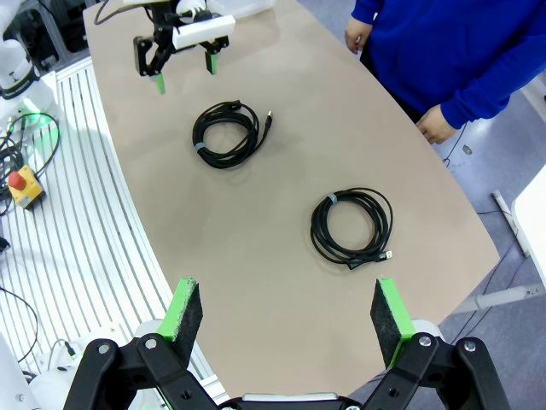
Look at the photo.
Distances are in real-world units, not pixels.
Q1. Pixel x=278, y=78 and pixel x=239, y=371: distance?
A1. about 577 millimeters

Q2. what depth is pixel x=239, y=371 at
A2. about 420 millimeters

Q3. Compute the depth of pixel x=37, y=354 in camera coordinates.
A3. about 487 millimeters

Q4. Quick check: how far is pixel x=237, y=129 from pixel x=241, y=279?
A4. about 281 millimeters

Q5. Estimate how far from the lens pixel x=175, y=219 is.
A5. about 494 millimeters

